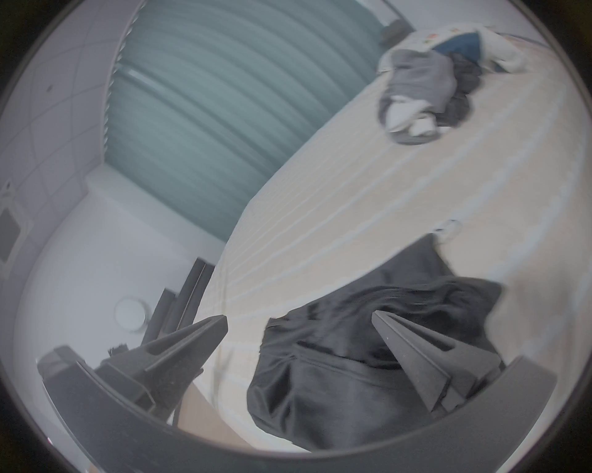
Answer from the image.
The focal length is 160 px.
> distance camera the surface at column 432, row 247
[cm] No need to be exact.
I'd estimate 13 cm.
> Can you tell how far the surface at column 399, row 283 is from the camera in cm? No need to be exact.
It's roughly 14 cm from the lens.
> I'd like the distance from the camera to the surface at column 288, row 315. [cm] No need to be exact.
24 cm, roughly.
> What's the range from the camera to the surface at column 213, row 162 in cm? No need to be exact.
156 cm or so.
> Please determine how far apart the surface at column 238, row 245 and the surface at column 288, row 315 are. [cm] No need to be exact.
approx 70 cm
